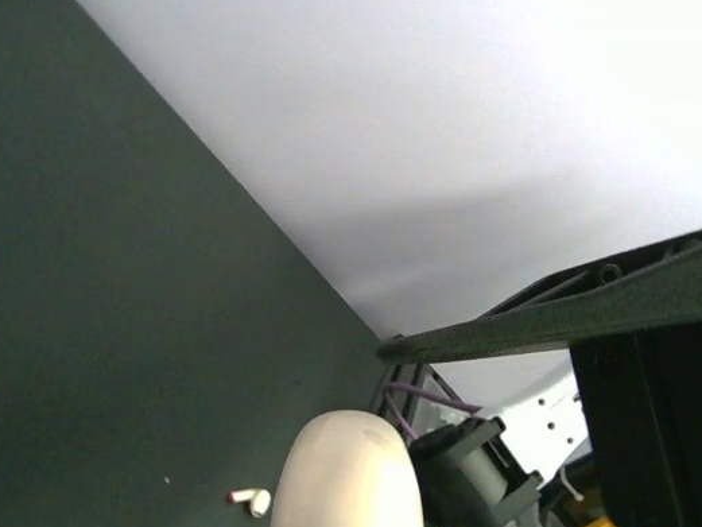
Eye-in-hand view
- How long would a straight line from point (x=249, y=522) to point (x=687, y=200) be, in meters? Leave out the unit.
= 0.571
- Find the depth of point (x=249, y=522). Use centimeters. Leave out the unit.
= 42.5
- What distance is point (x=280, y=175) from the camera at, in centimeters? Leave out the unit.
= 77.0
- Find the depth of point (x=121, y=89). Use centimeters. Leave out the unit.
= 65.9
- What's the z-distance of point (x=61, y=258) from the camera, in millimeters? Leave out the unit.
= 443
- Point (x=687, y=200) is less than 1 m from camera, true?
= Yes.
